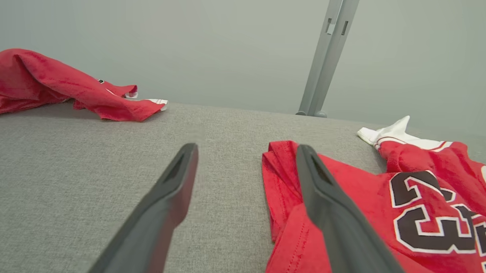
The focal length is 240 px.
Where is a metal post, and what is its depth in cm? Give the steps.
Pixel: (331, 41)
Edges: (319, 35), (345, 42)
Apparent size = √((345 - 319)² + (42 - 35)²) = 27 px
True size ≈ 7.4 cm
Distance from the camera = focal length · true size / apparent size = 240 · 7.4 / 27 = 65.8 cm
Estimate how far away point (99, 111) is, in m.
0.33
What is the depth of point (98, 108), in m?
0.33
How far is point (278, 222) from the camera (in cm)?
20.9
